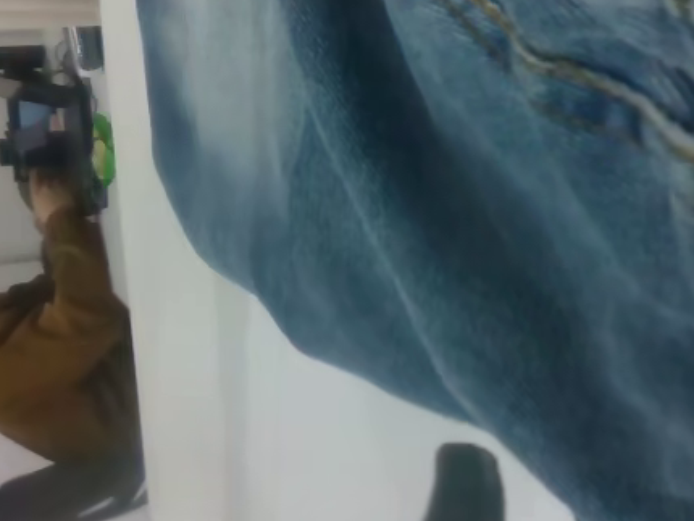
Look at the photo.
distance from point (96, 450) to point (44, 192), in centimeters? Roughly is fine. 61 centimeters
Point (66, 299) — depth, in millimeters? 2082 millimeters
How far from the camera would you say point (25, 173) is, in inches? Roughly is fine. 102 inches
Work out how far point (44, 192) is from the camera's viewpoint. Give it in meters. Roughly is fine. 2.31 meters
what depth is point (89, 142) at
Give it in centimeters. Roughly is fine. 218 centimeters
